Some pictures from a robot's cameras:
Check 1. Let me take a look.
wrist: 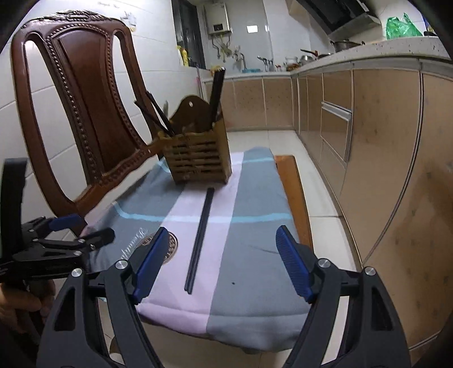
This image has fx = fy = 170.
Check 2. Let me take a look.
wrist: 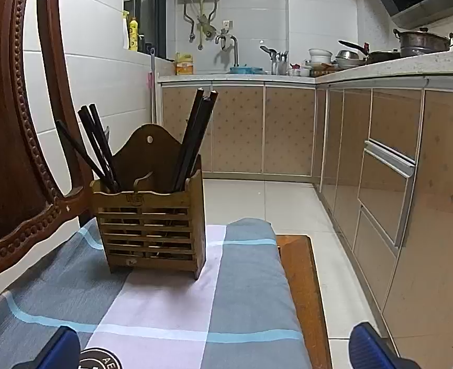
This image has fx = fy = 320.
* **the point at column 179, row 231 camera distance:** 410mm
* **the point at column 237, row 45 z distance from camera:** 2628mm
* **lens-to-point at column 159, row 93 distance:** 2257mm
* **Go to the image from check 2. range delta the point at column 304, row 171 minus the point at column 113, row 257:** 1965mm
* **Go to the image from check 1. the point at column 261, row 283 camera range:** 175mm
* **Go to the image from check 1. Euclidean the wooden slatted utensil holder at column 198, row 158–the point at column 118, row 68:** 911mm
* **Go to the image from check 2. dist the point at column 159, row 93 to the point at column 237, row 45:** 874mm
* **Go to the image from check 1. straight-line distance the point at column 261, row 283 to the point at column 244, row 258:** 46mm
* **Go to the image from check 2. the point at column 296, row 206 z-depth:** 1941mm
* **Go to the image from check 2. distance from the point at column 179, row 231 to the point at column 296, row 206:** 1609mm
